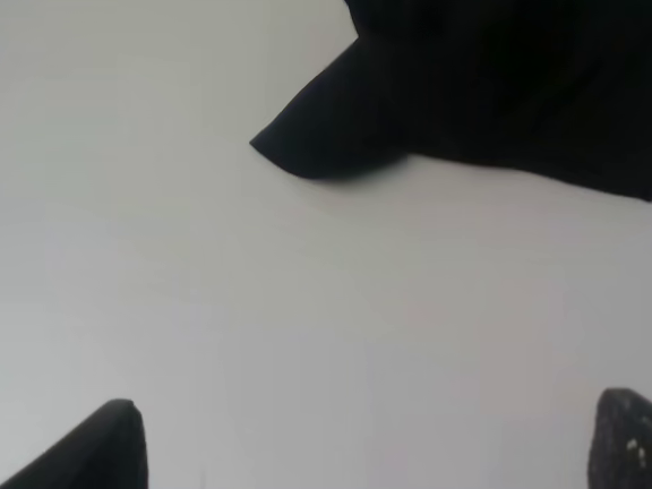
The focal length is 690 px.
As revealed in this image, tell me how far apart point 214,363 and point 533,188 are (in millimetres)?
230

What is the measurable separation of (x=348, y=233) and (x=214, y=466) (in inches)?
6.31

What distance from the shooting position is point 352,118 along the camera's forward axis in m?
0.46

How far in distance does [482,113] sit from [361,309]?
14.9 centimetres

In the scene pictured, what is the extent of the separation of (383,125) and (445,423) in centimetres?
19.3

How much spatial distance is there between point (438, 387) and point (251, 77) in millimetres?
247

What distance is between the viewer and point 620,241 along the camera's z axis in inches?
16.91

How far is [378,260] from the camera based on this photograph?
431 mm

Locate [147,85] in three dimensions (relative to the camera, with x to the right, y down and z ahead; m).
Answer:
(-0.124, -0.111, 0.484)

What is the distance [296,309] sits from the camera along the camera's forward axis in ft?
1.38

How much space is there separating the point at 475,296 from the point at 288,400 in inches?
5.11

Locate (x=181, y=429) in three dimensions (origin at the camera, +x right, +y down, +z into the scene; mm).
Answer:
(-82, 106, 396)

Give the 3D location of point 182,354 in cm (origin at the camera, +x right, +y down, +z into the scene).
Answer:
(-8.5, 6.6, 41.3)

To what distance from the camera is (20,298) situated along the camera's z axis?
42.9cm

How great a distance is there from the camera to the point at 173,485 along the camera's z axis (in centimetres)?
38.4

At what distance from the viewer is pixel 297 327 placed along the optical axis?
16.40 inches

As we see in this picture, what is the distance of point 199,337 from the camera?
41.6 cm

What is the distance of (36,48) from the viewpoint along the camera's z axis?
498 mm
